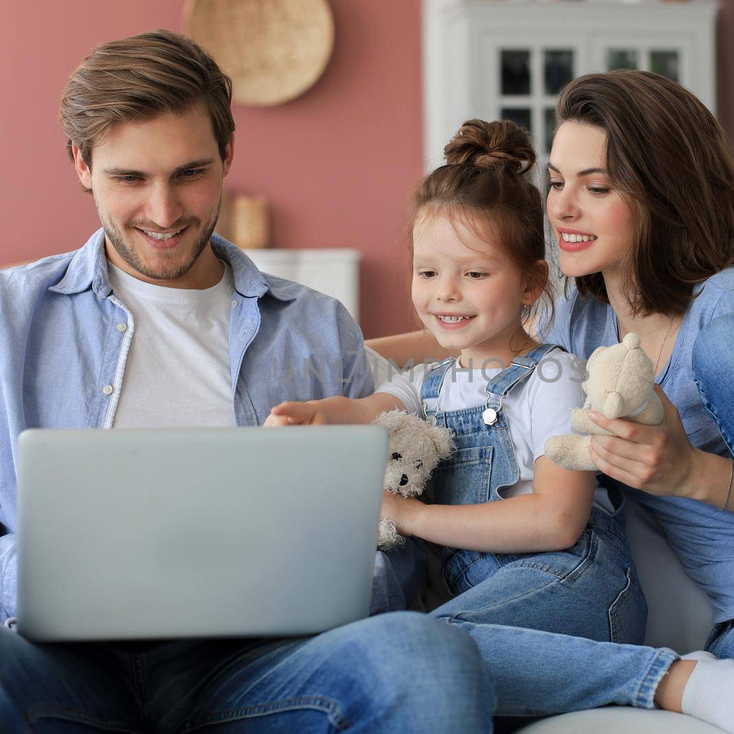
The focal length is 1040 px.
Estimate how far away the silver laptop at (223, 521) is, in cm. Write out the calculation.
Opposite edges: (16, 537), (376, 530)
True size ≈ 32.4 cm
Size in pixels = √((376 − 16)² + (537 − 530)²) = 360 px
Distance = focal length × true size ÷ size in pixels = 1040 × 32.4 ÷ 360 = 93.6 cm
